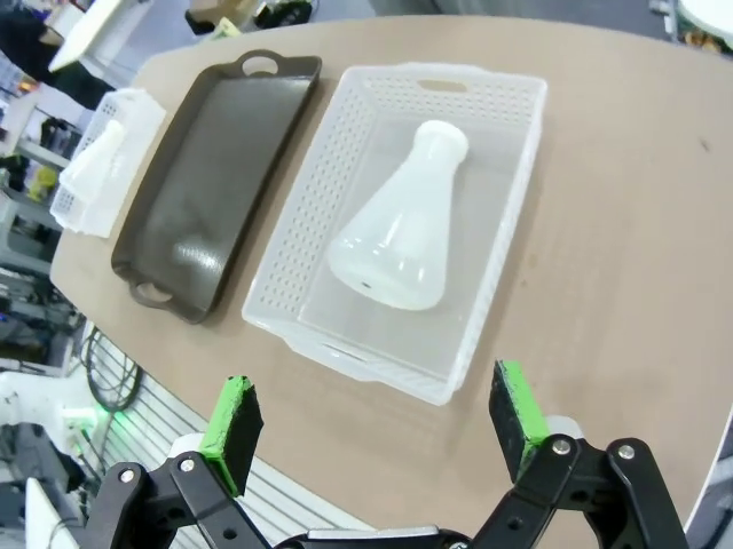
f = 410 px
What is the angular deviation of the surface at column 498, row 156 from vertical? 89°
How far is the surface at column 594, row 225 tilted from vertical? 90°
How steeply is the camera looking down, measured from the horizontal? 61°
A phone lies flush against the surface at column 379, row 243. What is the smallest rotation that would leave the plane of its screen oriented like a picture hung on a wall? 66°
